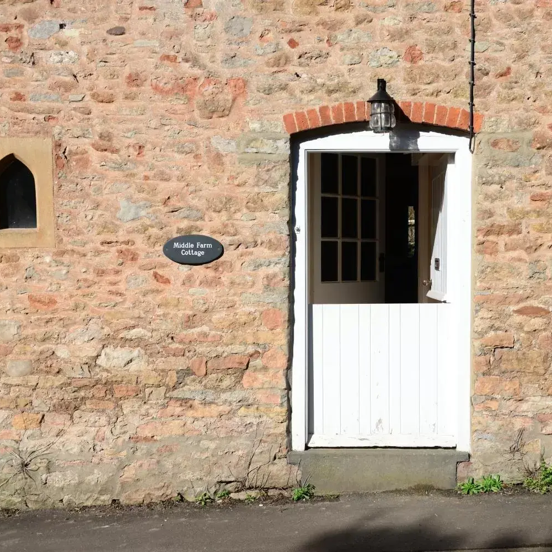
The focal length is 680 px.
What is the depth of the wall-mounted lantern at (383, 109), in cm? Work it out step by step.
Opposite edges: (378, 78), (383, 132)
Actual span ≈ 37.4 cm
Span in pixels = √((383 − 378)² + (132 − 78)²) = 54 px
Depth = focal length × actual span ÷ span in pixels = 680 × 37.4 ÷ 54 = 471.0 cm
